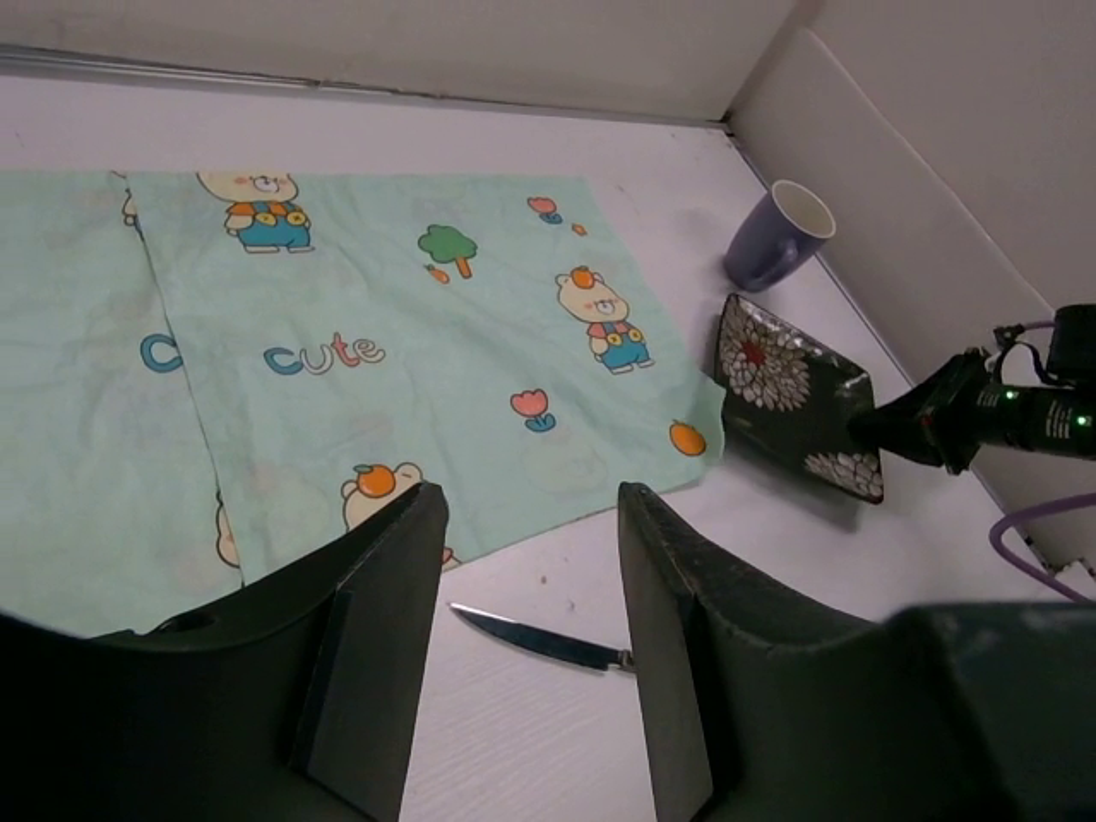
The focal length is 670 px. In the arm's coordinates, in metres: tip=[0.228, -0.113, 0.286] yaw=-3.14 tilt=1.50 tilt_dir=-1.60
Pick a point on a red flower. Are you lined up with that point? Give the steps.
Red flower: at (531, 403)
Going straight down, the gripper lands at: (334, 721)
Gap right in the picture: about 0.111 m
Gap up in the picture: about 0.245 m
Picture right, in the arm's axes = (cos(yaw), sin(yaw)) = (cos(-3.14), sin(-3.14)) = (-1.000, -0.002)
Picture up, in the arm's axes = (-sin(yaw), cos(yaw)) = (0.002, -1.000)
Move = gap right * picture right + gap up * picture up = 0.111 * (-1.000, -0.002) + 0.245 * (0.002, -1.000) = (-0.111, -0.245) m
New position = tip + move = (0.228, -0.113) + (-0.111, -0.245) = (0.117, -0.358) m
Length of the move = sqrt((-0.111)^2 + (-0.245)^2) = 0.269 m
Lined up (within 0.02 m)? 0.269 >= 0.02, so no
